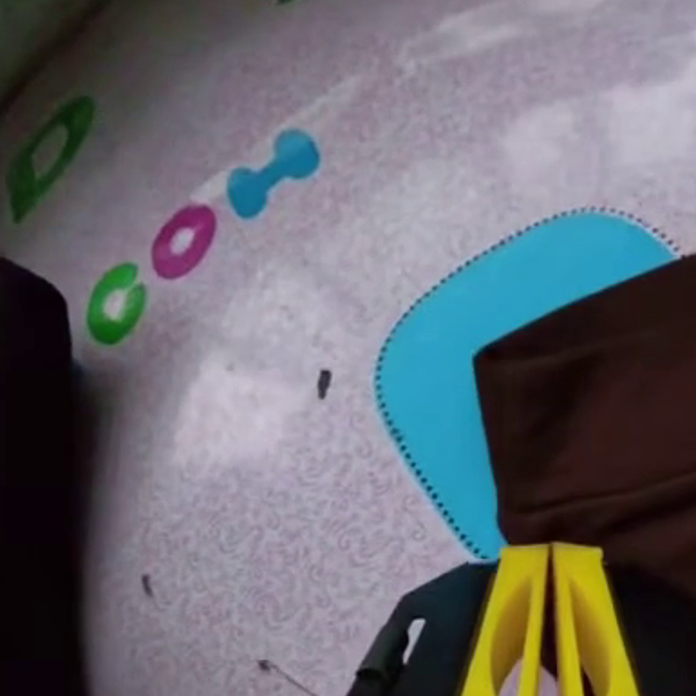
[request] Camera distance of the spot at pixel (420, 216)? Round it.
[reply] approximately 9 inches
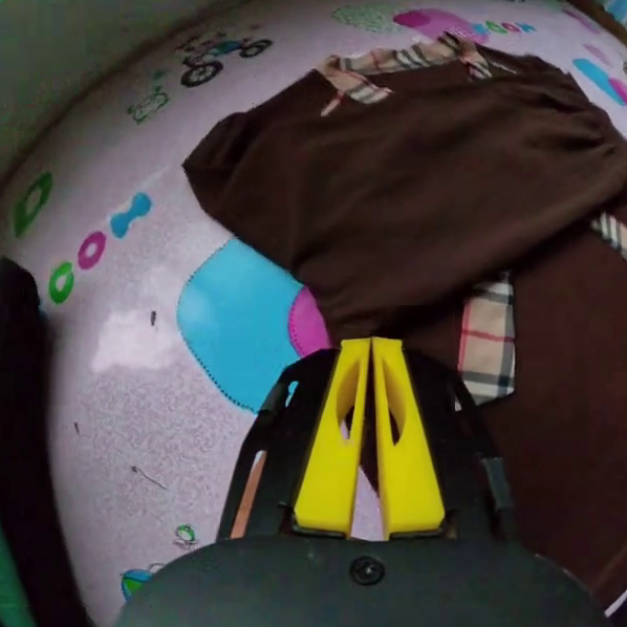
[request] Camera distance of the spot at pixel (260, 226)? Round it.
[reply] approximately 9 inches
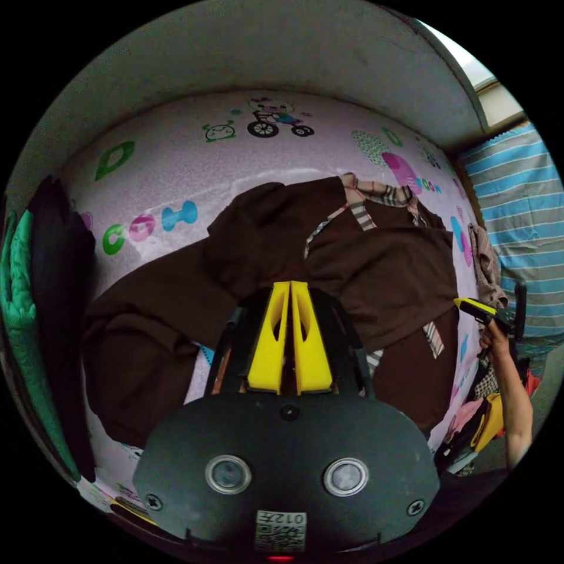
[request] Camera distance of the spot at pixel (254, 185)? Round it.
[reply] approximately 8 inches
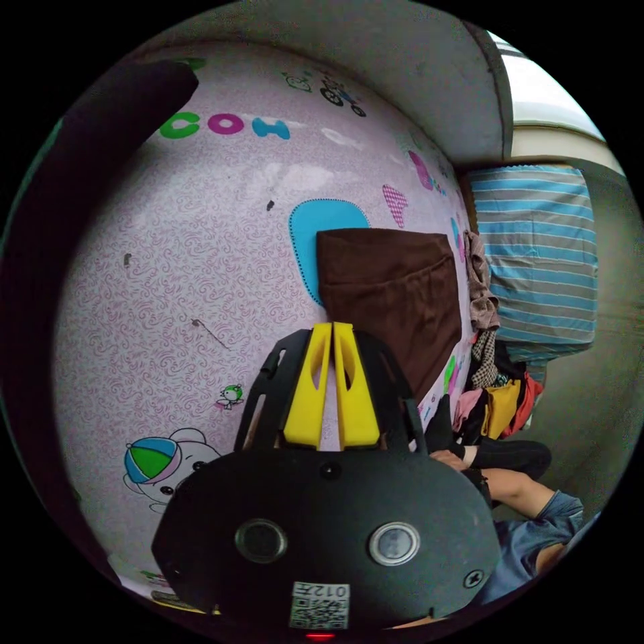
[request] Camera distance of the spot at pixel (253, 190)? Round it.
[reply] approximately 6 inches
